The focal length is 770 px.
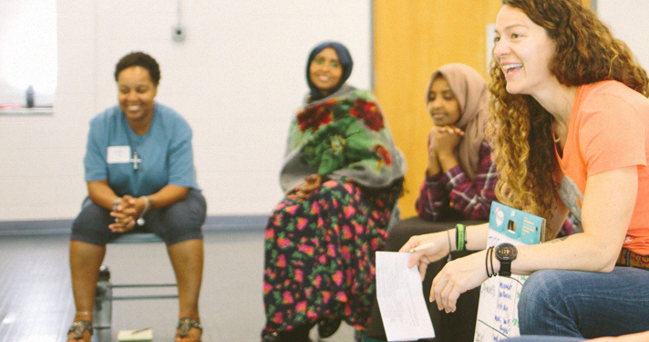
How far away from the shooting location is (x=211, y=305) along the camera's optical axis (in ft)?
12.0

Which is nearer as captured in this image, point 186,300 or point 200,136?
point 186,300

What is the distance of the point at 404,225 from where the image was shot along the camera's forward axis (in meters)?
2.62

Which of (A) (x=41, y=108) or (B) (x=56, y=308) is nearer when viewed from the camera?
(B) (x=56, y=308)

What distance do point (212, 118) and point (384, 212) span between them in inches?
124

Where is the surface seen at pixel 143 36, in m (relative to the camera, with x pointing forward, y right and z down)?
(5.87, -1.38, -1.03)

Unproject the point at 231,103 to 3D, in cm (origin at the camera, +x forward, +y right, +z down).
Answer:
(602, -73, -53)

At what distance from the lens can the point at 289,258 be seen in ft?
9.78

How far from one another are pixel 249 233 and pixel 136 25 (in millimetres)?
1805

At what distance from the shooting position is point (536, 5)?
1543 mm

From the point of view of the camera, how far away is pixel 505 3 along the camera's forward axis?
5.29 ft

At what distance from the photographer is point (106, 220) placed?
3.05m

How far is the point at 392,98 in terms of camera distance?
20.1ft

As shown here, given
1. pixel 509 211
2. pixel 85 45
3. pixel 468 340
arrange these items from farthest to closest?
pixel 85 45, pixel 468 340, pixel 509 211

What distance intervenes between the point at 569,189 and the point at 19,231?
5.19 meters

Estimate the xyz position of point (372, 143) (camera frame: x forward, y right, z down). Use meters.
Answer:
(3.15, 0.20, -0.11)

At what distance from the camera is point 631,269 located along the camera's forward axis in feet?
4.52

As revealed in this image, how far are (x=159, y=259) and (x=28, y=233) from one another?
165 cm

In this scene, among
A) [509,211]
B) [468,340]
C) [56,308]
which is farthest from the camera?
[56,308]

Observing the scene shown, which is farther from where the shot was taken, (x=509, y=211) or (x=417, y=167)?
(x=417, y=167)

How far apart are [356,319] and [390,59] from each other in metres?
3.53

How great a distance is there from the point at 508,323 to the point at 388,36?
4.92m

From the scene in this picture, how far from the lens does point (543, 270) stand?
1.33m
